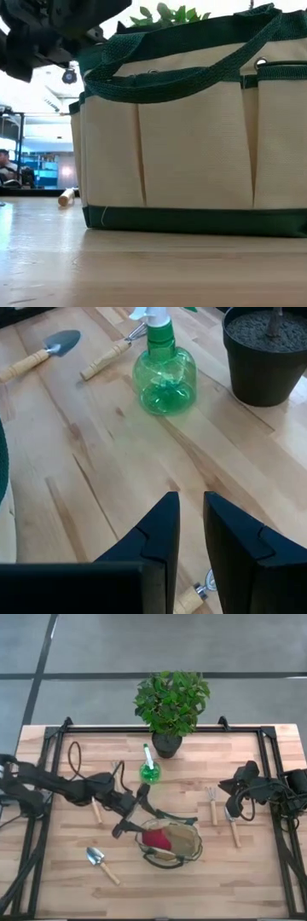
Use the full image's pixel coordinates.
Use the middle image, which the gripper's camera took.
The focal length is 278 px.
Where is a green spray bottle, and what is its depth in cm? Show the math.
Position in the image: (165, 375)
Edges: (135, 362), (192, 359)
Apparent size = √((192 - 135)² + (362 - 359)²) = 57 px
Real size ≈ 7.5 cm
Depth = focal length · real size / apparent size = 278 · 7.5 / 57 = 36.6 cm
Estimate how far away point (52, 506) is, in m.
0.32
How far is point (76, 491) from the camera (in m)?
0.33
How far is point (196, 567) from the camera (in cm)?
26.6
